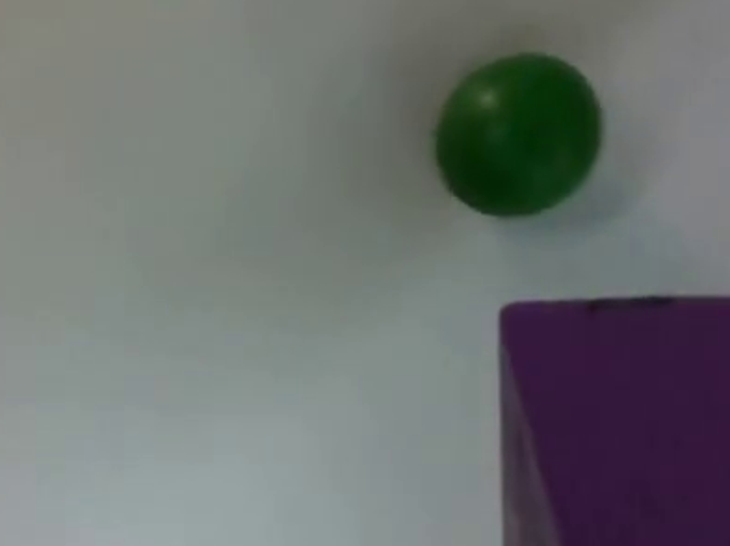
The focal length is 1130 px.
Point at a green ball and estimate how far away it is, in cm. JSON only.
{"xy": [521, 130], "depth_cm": 29.8}
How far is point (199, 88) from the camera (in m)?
0.336
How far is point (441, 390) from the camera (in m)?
0.342
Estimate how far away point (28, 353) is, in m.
0.342
